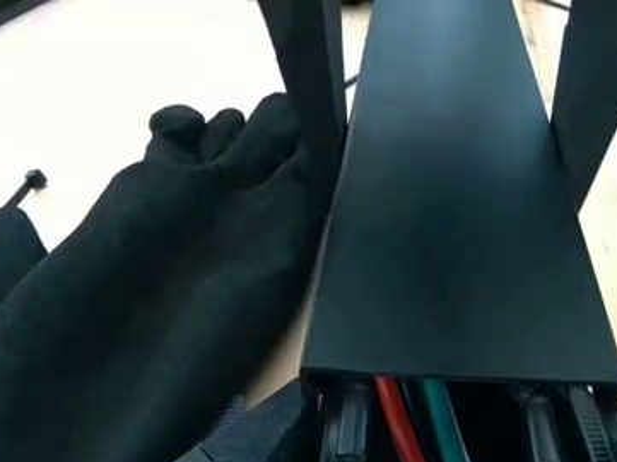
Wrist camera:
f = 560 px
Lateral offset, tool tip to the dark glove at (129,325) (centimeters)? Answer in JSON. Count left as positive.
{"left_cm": 8.0}

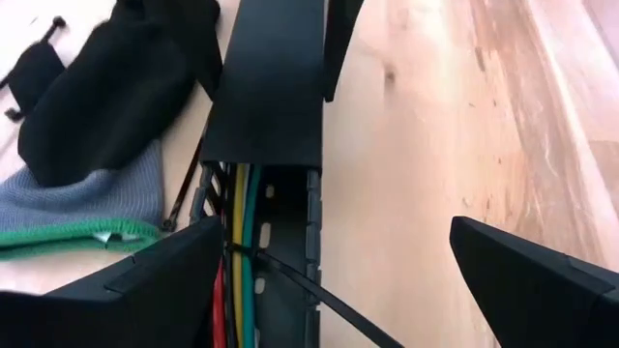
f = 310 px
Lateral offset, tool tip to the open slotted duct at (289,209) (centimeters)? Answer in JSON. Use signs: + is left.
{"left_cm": 2.2}

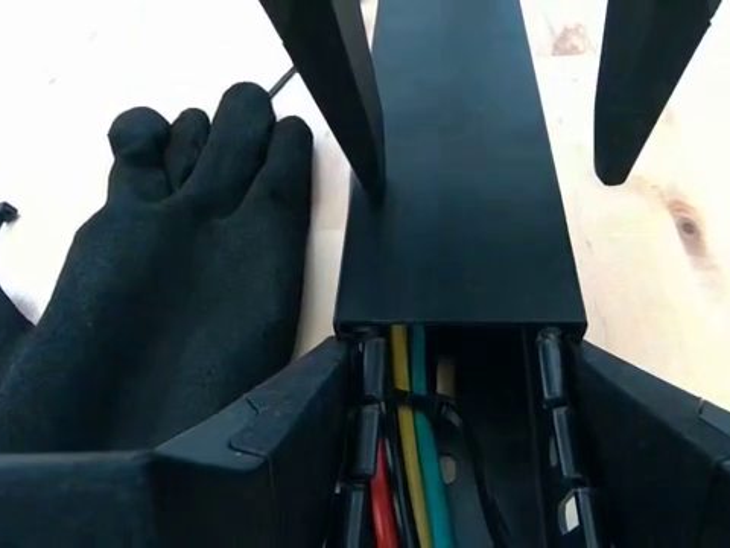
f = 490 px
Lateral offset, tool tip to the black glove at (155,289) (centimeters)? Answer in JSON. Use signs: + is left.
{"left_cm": 8.7}

